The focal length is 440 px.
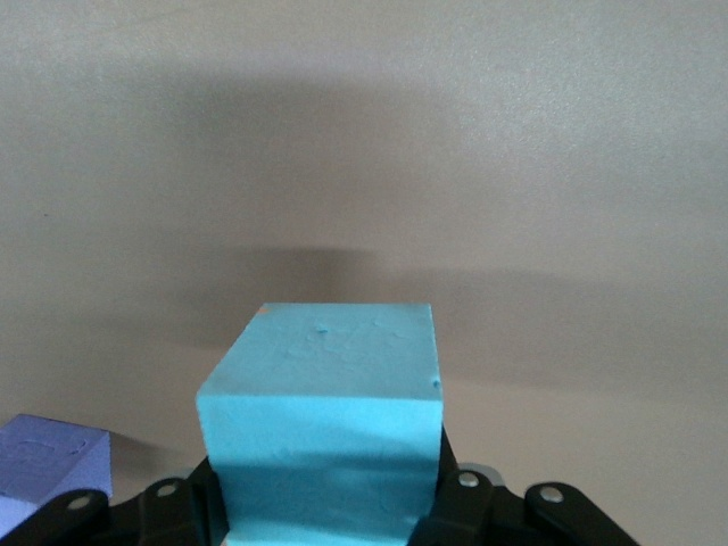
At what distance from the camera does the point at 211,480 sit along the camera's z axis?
0.117 meters

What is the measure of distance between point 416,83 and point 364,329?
4.98 inches

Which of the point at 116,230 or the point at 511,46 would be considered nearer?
the point at 511,46

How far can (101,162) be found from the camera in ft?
0.748

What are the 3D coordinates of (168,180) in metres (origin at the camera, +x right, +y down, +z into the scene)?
(-0.103, -0.049, 0.229)

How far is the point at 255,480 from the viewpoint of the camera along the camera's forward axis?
11.5 centimetres

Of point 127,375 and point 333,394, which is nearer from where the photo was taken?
point 333,394

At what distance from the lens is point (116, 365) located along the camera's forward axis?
276mm

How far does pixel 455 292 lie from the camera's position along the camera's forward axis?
23.8cm

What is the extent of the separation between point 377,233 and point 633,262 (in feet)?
0.434

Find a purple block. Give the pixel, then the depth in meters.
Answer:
(51, 461), 0.268 meters

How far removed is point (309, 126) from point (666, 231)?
18.4cm

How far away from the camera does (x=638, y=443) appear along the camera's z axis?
0.864 feet

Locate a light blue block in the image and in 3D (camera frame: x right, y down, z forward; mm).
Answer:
(324, 422), at (-10, 36, 107)

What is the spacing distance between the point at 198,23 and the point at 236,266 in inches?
4.70

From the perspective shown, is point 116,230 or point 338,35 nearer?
point 338,35

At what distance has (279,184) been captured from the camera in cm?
22.5

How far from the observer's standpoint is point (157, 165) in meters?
0.226

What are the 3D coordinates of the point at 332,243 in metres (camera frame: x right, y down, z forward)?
(-0.018, -0.016, 0.234)
